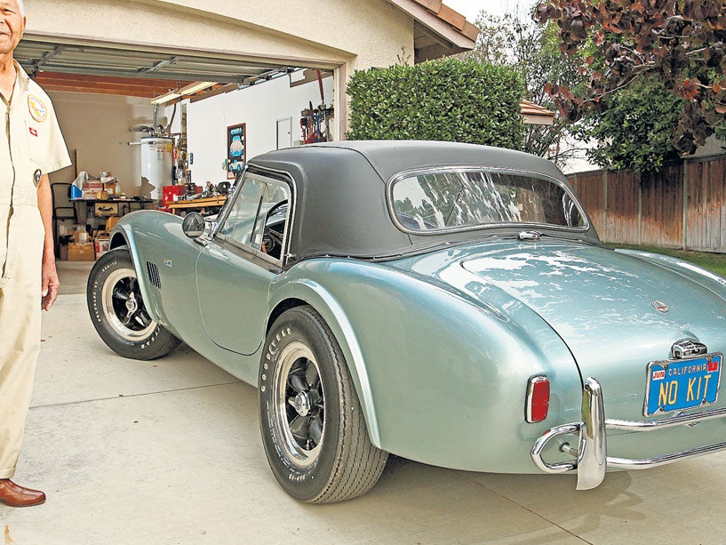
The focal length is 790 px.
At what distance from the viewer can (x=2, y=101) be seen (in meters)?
2.87

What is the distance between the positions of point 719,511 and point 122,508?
2.35 meters

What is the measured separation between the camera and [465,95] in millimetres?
8839

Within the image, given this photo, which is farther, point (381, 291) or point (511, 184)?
point (511, 184)

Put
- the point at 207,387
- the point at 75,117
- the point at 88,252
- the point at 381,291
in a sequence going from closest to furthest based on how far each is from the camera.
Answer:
the point at 381,291 < the point at 207,387 < the point at 88,252 < the point at 75,117

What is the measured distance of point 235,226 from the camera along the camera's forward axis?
164 inches

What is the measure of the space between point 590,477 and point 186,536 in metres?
1.43

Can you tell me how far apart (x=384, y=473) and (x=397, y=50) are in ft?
23.9

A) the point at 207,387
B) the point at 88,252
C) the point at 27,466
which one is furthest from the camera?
the point at 88,252

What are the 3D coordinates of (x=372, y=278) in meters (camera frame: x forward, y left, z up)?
(2.92, -0.04, -0.02)

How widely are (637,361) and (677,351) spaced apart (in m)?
0.17

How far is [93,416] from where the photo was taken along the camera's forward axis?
13.8ft

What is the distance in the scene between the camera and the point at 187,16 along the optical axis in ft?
28.8

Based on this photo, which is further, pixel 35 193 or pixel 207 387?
pixel 207 387

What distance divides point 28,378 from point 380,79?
21.9 ft

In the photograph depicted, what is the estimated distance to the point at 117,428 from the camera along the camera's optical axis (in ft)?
13.2

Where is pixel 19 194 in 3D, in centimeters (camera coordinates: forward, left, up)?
(286, 126, 29)

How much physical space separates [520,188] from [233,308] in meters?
1.52

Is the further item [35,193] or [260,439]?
[260,439]

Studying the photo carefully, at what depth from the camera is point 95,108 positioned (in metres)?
16.9

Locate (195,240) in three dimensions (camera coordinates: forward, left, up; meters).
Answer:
(4.45, 0.94, 0.18)

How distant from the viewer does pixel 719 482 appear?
137 inches

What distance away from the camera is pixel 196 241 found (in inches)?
175
